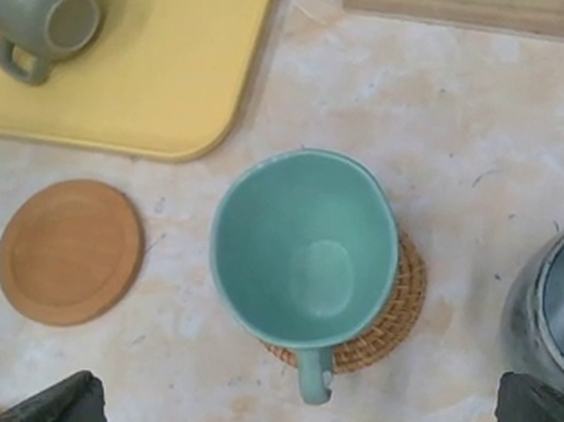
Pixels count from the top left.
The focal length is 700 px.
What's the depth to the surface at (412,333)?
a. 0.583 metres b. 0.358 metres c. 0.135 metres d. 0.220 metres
b.
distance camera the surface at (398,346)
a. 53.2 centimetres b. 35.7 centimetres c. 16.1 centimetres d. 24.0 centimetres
b.
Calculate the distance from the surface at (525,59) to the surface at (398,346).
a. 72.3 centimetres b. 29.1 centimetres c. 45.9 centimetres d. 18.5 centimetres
d.
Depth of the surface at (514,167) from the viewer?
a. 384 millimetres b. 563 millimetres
a.
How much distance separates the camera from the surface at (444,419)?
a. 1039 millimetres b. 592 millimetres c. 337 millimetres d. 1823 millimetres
c.
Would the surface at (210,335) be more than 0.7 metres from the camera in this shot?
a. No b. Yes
a.
